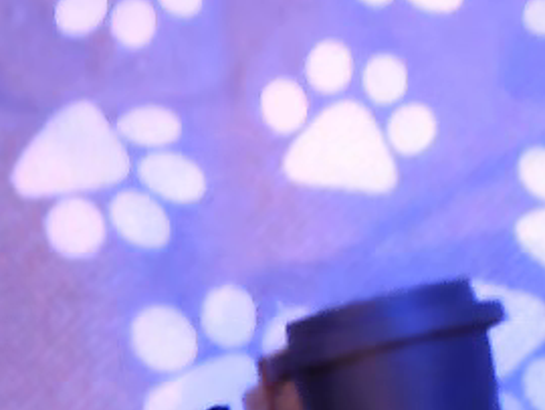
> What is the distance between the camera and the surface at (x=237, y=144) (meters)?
0.167 meters
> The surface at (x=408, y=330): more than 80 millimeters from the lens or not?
Yes
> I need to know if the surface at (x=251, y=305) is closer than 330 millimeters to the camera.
Yes
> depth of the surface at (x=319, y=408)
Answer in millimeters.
127 millimeters
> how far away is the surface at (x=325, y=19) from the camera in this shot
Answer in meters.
0.179 meters
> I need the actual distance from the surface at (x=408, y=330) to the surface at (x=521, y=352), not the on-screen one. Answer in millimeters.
41 millimeters
